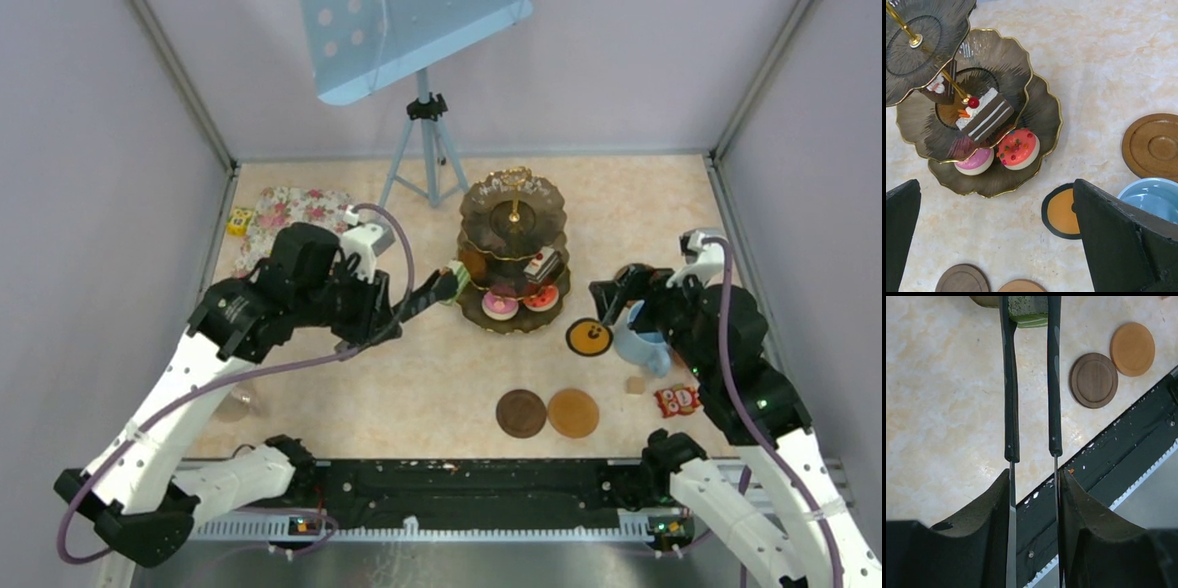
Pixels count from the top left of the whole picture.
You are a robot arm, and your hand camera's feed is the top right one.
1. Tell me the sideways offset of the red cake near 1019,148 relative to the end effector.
Right: 28 mm
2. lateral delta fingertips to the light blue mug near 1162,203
Right: 210 mm
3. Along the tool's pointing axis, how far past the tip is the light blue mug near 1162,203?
About 82 mm
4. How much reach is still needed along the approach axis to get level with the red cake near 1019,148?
About 179 mm
